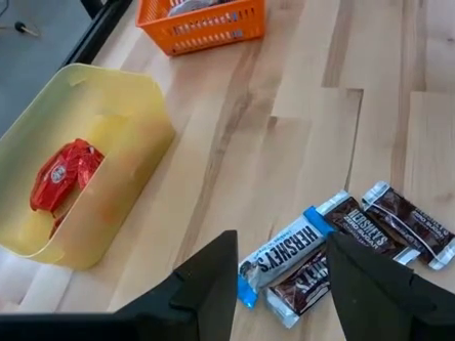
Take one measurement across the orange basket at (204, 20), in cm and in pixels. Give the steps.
Actual size ≈ 14.2 cm
Opposite edges: (140, 28), (265, 28)
Size in the image = 265 - 140 = 125 px
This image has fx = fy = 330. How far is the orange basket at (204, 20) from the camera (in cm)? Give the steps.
Distance from the camera = focal length * actual size / size in the image = 330 * 14.2 / 125 = 37.5 cm
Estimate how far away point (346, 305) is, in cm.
8.8
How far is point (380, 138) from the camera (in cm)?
30.0
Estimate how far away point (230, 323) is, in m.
0.09
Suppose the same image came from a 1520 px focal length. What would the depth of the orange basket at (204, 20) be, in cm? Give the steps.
Distance from the camera = focal length * actual size / size in the image = 1520 * 14.2 / 125 = 172.7 cm
